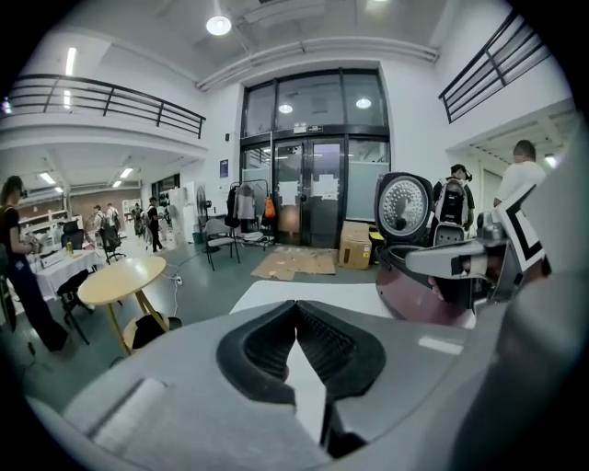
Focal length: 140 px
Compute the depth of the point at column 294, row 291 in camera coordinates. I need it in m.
Approx. 0.52 m

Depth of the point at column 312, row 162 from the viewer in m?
Approx. 2.79 m

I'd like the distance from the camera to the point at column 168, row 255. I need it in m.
Approx. 2.44 m

